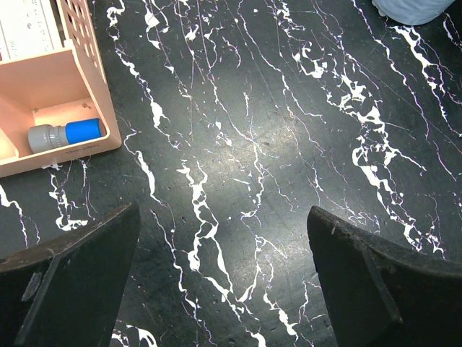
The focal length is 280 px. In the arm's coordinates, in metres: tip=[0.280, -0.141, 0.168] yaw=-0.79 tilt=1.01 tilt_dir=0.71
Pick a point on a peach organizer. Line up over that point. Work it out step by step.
Peach organizer: pixel (55, 88)
Spot straight below the gripper: (208, 213)
Error right in the picture ≈ -0.150 m
Error up in the picture ≈ 0.115 m
Picture right, in the arm's axes = (cos(yaw), sin(yaw)) = (cos(-0.79), sin(-0.79)) = (0.704, -0.710)
Picture up, in the arm's axes = (-sin(yaw), cos(yaw)) = (0.710, 0.704)
Move = error right × picture right + error up × picture up = -0.150 × (0.704, -0.710) + 0.115 × (0.710, 0.704) = (-0.024, 0.187) m
Target = tip + move = (0.280, -0.141) + (-0.024, 0.187) = (0.256, 0.046) m
Distance to move = √((-0.024)² + 0.187²) = 0.189 m
Lined up before the move (within 0.02 m)? 0.189 ≥ 0.02, so no
